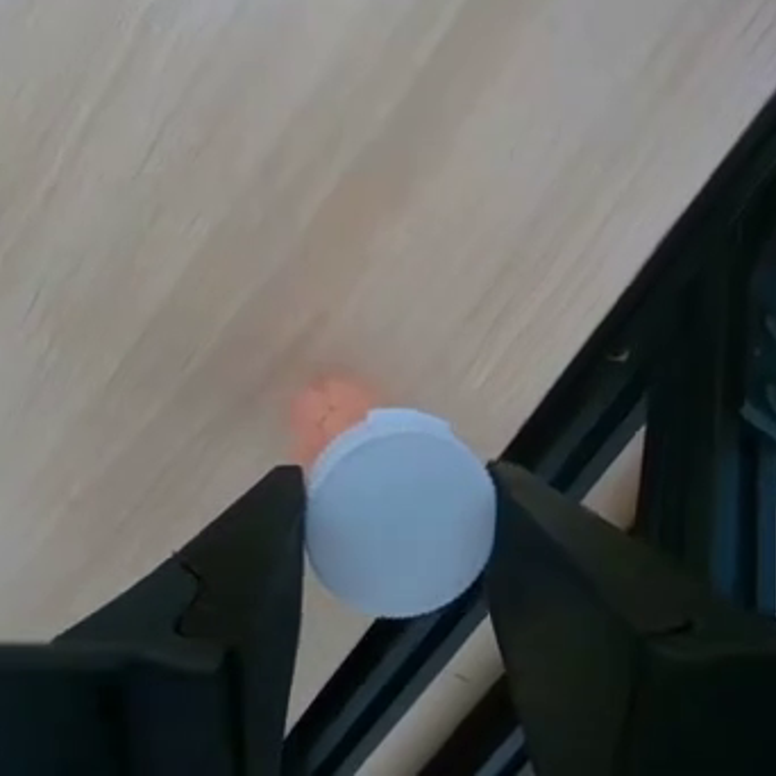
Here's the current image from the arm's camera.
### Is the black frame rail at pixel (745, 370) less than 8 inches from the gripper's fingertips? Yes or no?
yes

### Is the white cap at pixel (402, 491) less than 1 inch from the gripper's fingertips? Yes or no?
yes

